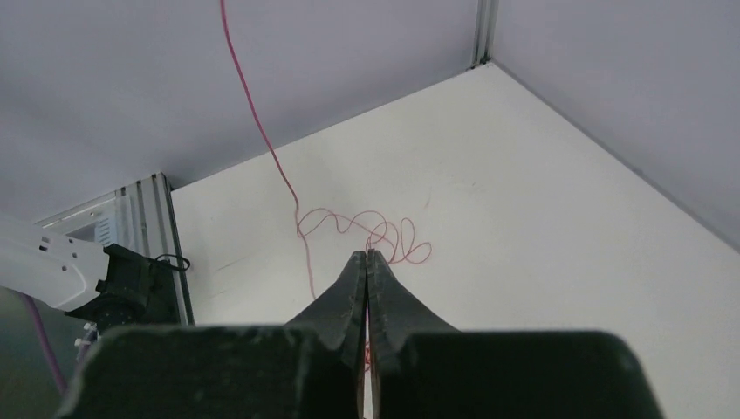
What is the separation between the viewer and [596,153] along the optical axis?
626 millimetres

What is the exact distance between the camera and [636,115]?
1.886 ft

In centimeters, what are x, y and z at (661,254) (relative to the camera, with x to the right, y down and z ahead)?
(39.5, 5.7, 50.7)

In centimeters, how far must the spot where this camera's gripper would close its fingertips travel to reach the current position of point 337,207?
47.5

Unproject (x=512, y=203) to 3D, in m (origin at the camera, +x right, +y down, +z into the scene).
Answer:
(0.220, -0.014, 0.584)

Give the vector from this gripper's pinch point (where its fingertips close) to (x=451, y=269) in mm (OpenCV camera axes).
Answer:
(115, 62, 382)

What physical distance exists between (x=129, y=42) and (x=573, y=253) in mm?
706

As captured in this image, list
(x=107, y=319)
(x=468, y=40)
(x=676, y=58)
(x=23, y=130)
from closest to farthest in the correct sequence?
1. (x=107, y=319)
2. (x=676, y=58)
3. (x=23, y=130)
4. (x=468, y=40)

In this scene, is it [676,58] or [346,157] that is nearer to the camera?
[676,58]

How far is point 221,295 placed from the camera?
54.9 cm

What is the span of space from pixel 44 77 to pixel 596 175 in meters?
0.838

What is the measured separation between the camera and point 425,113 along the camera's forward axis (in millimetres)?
733

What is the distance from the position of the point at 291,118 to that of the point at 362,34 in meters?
0.210

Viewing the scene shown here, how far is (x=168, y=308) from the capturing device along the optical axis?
0.536m

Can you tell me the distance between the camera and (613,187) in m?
0.581

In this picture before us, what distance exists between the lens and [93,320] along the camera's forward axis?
44.4 centimetres

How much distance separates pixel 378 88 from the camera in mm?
799

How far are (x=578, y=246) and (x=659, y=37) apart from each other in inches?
11.76

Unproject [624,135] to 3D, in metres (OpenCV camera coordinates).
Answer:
(0.413, -0.126, 0.608)

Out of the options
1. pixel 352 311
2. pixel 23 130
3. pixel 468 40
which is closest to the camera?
pixel 352 311

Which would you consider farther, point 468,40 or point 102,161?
point 468,40

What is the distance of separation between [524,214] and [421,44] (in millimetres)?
418

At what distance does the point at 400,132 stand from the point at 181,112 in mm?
390

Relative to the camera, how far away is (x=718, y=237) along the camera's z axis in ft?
1.685

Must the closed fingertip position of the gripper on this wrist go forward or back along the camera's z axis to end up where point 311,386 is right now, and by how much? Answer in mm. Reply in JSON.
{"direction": "back", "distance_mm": 114}

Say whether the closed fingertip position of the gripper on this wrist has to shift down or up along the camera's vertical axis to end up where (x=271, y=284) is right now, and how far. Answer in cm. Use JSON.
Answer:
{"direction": "down", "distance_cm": 8.6}
